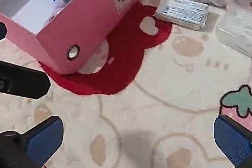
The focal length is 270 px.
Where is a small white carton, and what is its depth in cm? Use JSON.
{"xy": [182, 11], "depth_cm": 41.8}
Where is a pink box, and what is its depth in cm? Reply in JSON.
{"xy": [104, 29], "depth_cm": 42.4}
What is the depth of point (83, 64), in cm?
41.7
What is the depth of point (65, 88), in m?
0.391
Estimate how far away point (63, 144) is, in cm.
34.1
